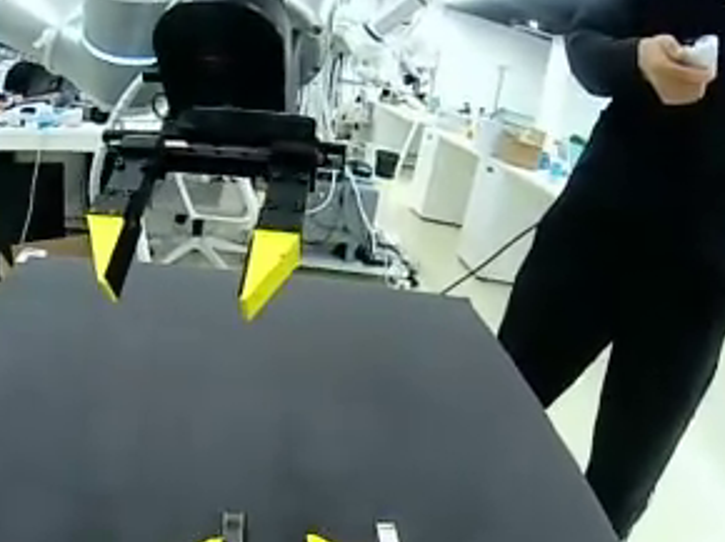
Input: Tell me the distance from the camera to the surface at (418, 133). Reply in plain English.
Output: The surface at (418, 133) has a depth from the camera of 17.2 ft.
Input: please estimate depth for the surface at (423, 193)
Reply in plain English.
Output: Seen from the camera, the surface at (423, 193) lies at a depth of 13.4 ft.
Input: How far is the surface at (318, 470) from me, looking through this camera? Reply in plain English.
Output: From where the picture was taken, the surface at (318, 470) is about 1.3 ft away.
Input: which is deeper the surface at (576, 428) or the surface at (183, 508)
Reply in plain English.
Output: Ranking the surface at (576, 428) and the surface at (183, 508) by depth, the farther comes out as the surface at (576, 428).
